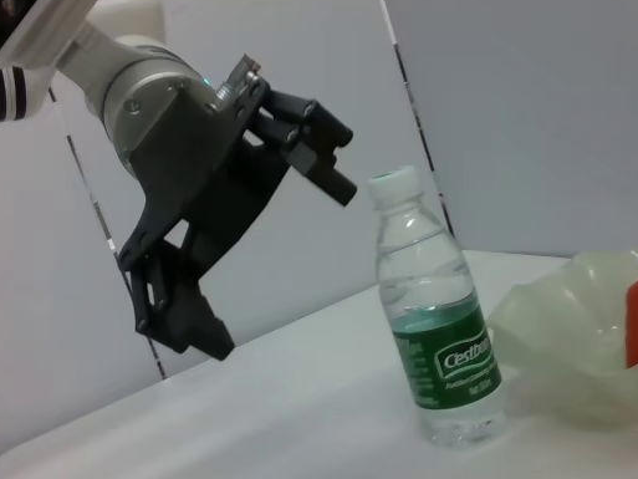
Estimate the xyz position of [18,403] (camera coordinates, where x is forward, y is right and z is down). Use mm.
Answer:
(820, -321, 176)

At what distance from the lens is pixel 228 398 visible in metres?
0.72

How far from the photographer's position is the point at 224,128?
0.35 m

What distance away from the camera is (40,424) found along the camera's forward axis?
0.83m

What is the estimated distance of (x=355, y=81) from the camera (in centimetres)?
93.5

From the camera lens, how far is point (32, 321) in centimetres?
83.5

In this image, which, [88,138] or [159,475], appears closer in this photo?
[159,475]

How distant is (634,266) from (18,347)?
2.059 feet

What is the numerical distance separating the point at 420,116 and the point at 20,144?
1.544 ft

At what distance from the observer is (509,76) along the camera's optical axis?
0.78m

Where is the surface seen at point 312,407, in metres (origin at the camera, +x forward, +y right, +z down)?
(0.624, -0.005, 0.140)

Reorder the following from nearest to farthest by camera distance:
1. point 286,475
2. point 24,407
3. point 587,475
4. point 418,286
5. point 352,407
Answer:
point 587,475 < point 418,286 < point 286,475 < point 352,407 < point 24,407

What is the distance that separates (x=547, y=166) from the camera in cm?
77.3

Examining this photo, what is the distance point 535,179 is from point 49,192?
52.5 centimetres

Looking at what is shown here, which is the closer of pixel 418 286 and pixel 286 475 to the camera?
pixel 418 286

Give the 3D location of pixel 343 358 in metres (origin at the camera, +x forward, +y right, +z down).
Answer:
(0.718, 0.024, 0.114)

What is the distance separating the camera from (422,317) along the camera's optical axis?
459mm

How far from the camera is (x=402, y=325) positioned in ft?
1.53

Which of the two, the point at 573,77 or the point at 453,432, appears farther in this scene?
the point at 573,77

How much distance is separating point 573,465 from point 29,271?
0.62 m

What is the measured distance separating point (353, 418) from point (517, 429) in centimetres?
14.4

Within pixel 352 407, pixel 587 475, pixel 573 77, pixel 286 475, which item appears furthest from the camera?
pixel 573 77

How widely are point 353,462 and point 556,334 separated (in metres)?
0.17
